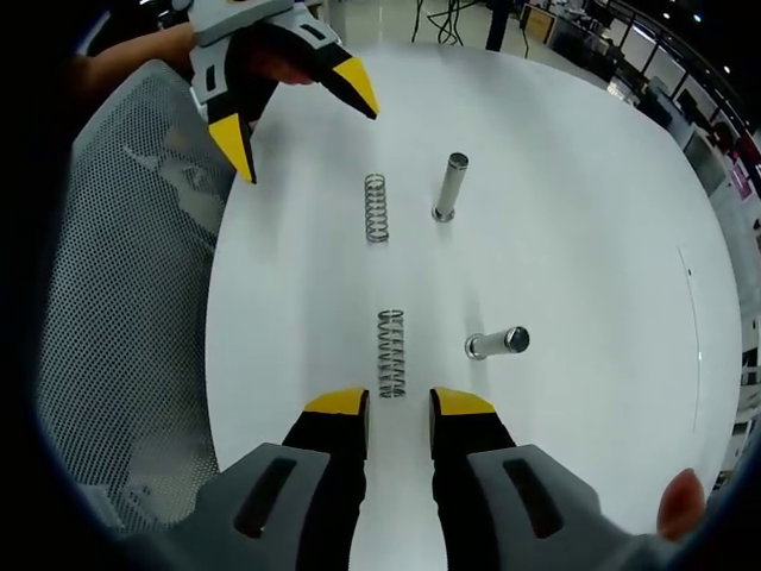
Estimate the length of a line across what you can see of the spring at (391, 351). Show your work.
Physical size ≈ 5.3 cm
Edges: (391, 309), (391, 396)
Size in the image = 396 − 309 = 87 px
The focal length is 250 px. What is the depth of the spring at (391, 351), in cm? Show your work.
Depth = focal length × physical size ÷ size in the image = 250 × 5.3 ÷ 87 = 15.2 cm
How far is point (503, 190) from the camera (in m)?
0.187
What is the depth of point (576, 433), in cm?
12.3
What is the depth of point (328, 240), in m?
0.172
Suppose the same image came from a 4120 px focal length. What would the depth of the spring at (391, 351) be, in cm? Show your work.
Depth = focal length × physical size ÷ size in the image = 4120 × 5.3 ÷ 87 = 251.0 cm
